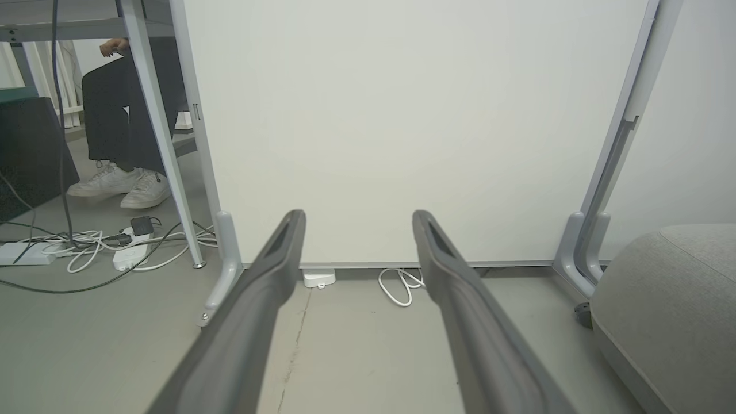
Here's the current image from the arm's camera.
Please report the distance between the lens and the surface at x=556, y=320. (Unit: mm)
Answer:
721 mm
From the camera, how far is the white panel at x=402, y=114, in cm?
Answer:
64.1 cm
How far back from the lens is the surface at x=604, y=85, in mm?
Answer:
627 mm
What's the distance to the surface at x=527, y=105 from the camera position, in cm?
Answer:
64.2 cm
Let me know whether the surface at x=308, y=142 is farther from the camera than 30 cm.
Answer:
yes
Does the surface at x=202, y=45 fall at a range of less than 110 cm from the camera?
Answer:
yes
